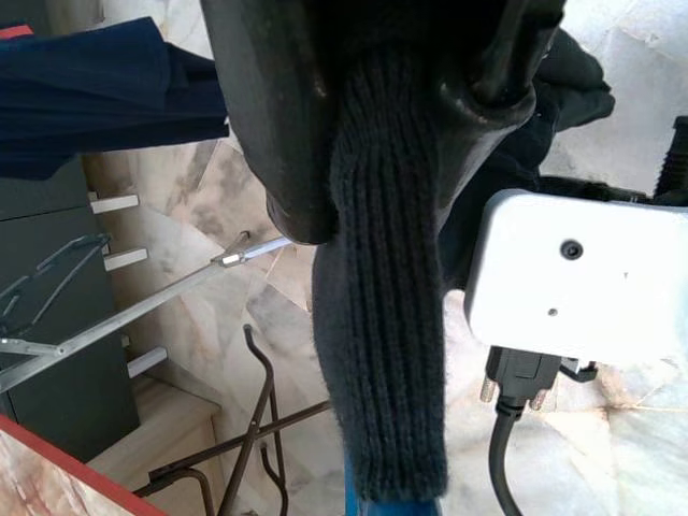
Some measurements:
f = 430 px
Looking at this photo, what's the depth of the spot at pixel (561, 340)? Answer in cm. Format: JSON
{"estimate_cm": 14}

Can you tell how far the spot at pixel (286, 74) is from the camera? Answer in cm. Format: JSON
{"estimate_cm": 6}

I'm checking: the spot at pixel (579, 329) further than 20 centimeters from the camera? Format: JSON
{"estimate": false}

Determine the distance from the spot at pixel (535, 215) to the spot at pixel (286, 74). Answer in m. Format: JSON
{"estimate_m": 0.09}

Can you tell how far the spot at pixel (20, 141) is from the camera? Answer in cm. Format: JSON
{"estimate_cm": 56}

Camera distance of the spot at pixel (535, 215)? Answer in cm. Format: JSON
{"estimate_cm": 13}

